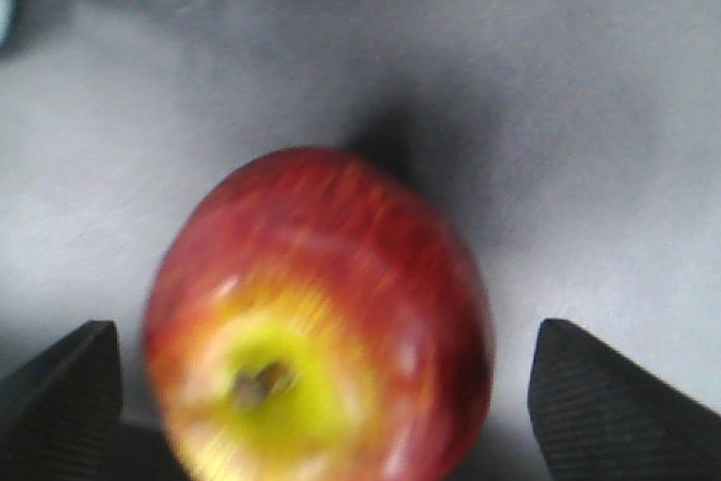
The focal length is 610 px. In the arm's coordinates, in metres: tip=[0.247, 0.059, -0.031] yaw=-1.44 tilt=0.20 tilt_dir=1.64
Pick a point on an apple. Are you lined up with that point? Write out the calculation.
Apple: at (314, 330)
Going straight down, the gripper lands at: (331, 369)
Gap right in the image ≈ -0.001 m
Gap up in the image ≈ 0.015 m
Image right, in the arm's axes = (cos(yaw), sin(yaw)) = (cos(-1.44), sin(-1.44)) = (0.130, -0.991)
Image up, in the arm's axes = (-sin(yaw), cos(yaw)) = (0.991, 0.130)
Move = gap right × image right + gap up × image up = -0.001 × (0.130, -0.991) + 0.015 × (0.991, 0.130) = (0.015, 0.003) m
Target = tip + move = (0.247, 0.059) + (0.015, 0.003) = (0.262, 0.062) m
Distance to move = √(0.015² + 0.003²) = 0.015 m
Lined up (within 0.02 m)? 0.015 < 0.02, so yes
